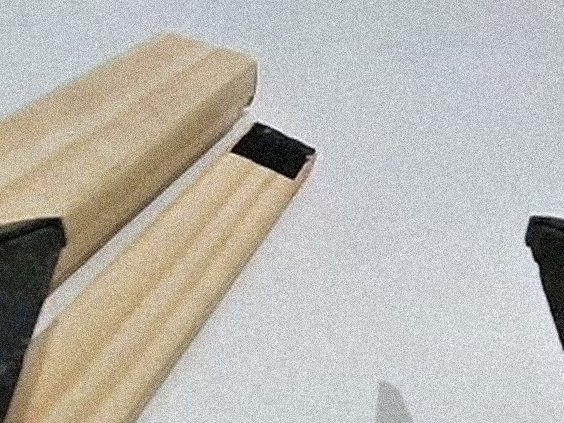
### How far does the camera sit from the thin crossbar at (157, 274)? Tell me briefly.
13.3 centimetres.

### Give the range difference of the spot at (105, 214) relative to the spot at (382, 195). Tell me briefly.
I'd say -4.7 centimetres.

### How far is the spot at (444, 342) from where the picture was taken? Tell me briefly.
14.9 centimetres or so.

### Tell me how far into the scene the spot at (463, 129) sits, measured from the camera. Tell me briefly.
I'd say 22.9 centimetres.

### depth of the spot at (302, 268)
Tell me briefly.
Its depth is about 15.5 centimetres.

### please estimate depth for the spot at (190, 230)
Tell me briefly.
14.6 centimetres, roughly.

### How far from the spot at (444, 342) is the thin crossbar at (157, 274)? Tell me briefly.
approx 8.2 centimetres

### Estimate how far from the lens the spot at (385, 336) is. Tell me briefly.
About 14.5 centimetres.

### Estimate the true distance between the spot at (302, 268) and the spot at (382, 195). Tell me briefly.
Best guess: 4.8 centimetres.

